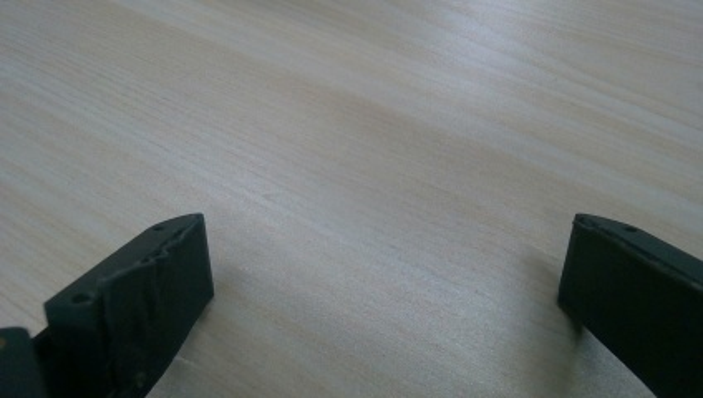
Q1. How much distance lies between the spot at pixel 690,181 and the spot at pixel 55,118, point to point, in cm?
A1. 22

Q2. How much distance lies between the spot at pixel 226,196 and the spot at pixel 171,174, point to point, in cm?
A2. 2

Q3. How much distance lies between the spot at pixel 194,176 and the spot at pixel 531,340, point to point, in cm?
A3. 11

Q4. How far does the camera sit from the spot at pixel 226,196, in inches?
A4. 5

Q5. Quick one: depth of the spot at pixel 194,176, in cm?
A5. 12

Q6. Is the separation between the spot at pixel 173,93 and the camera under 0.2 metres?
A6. yes

